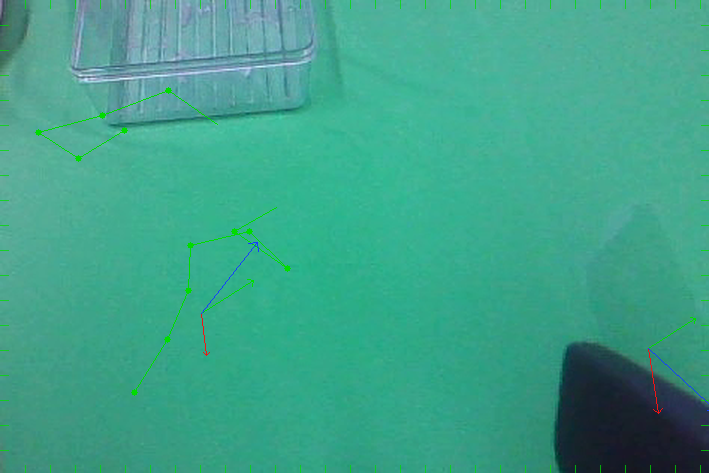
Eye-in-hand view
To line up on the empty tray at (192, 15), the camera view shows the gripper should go up.
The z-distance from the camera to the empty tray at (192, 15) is forty-eight centimetres.
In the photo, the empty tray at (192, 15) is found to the left of the gripper.
